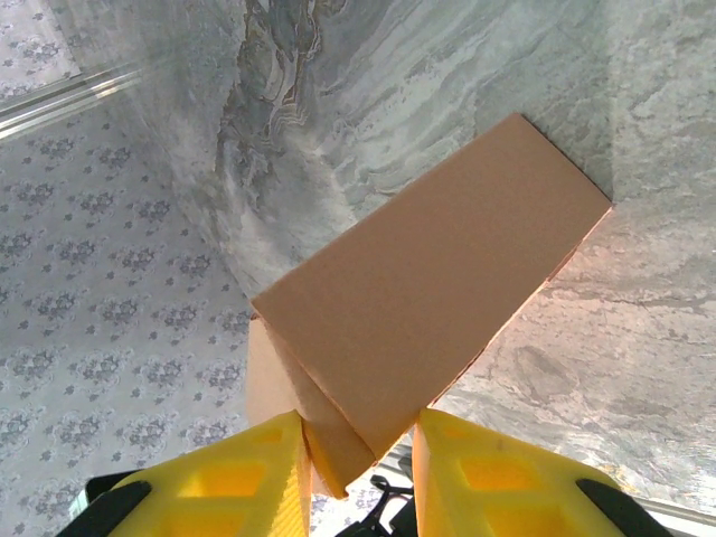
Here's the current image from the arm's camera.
finger-to-box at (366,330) gap ... 23 millimetres
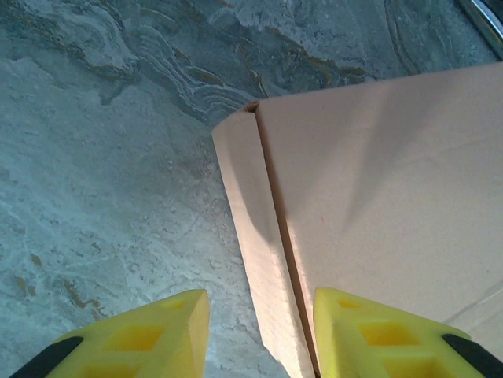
finger-to-box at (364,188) gap ... 55 millimetres
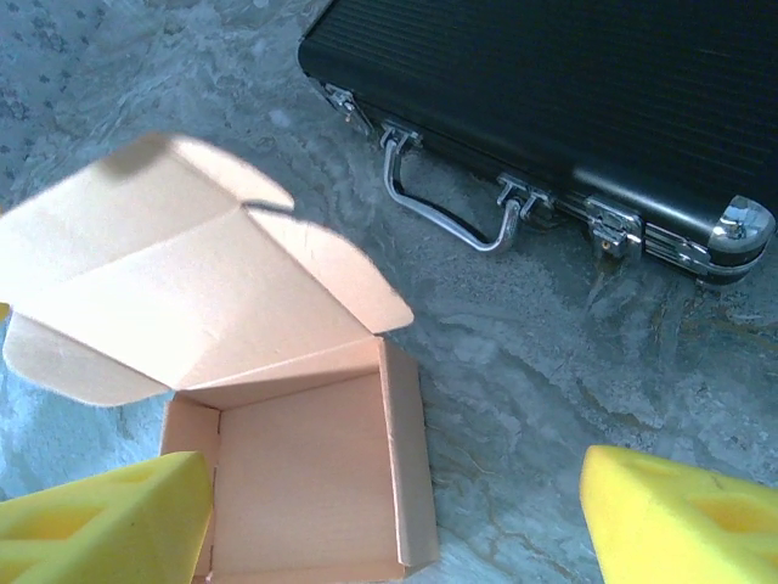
finger-to-chrome latch at (614,225) gap ... 166 millimetres
